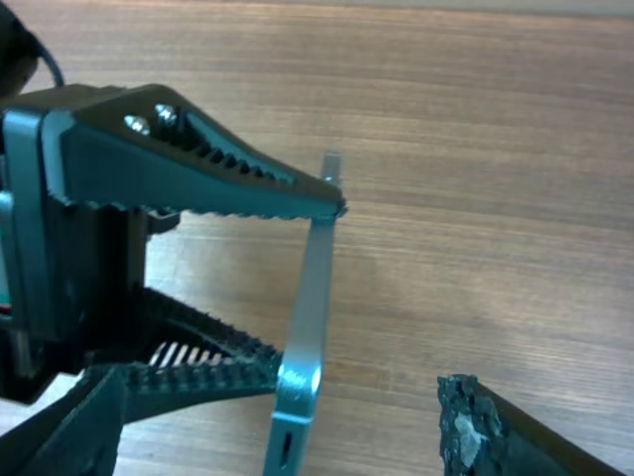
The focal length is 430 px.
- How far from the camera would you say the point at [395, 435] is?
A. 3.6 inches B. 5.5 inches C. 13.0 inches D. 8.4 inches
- C.
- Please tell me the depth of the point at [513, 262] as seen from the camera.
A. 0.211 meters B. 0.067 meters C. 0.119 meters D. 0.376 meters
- D.
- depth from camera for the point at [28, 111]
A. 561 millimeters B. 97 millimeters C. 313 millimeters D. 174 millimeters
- B.
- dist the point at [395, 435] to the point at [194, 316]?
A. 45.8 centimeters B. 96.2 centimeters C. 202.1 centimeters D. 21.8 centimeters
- D.
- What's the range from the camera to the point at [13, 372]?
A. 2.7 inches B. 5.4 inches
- B.
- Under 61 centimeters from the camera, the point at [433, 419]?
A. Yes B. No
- A.
